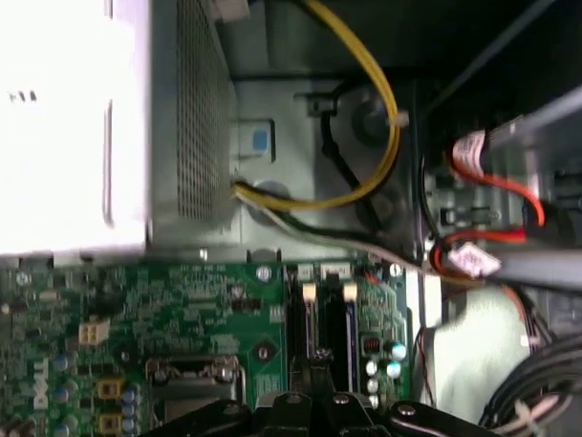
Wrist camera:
Prompt: the surface at (191,341) or the surface at (213,229) nearer to camera
Answer in a sentence.
Response: Of the two, the surface at (191,341) and the surface at (213,229), the one nearest the camera is the surface at (213,229).

Prompt: the surface at (291,26) or the surface at (37,34) nearer to camera
Answer in a sentence.
Response: Of the two, the surface at (291,26) and the surface at (37,34), the one nearest the camera is the surface at (37,34).

Prompt: In this picture, how far from the camera is the surface at (27,417)? No need to be exact. Answer in a sentence.
Response: The surface at (27,417) has a depth from the camera of 20 cm.

Prompt: camera to the surface at (271,321) distance pls
No need to be exact. Answer in a sentence.
Response: Along the camera's viewing axis, the surface at (271,321) is 21 cm out.

Prompt: Between the surface at (191,341) and the surface at (37,34), how far is it? No need to be exact. Answer in a sentence.
Response: The 3D distance between the surface at (37,34) and the surface at (191,341) comes to 17 cm.

Prompt: Depth estimate for the surface at (244,255), please. No need to be exact. Use a full sentence.
Response: The distance between the camera and the surface at (244,255) comes out to 22 cm.

Prompt: How far is the surface at (213,229) to the surface at (27,417)? No need to be exact. Answer in a sentence.
Response: The distance of the surface at (213,229) from the surface at (27,417) is about 17 cm.

